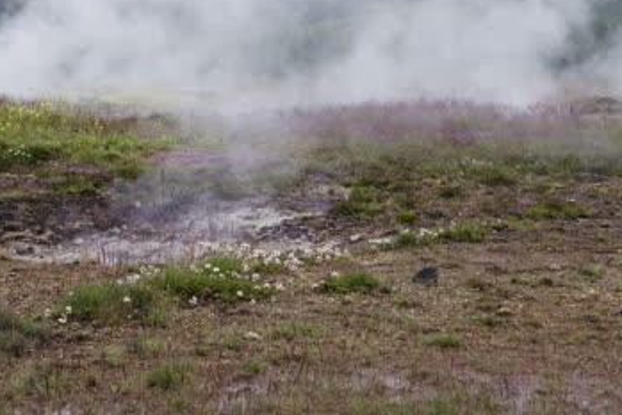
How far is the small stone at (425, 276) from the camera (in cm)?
602.0
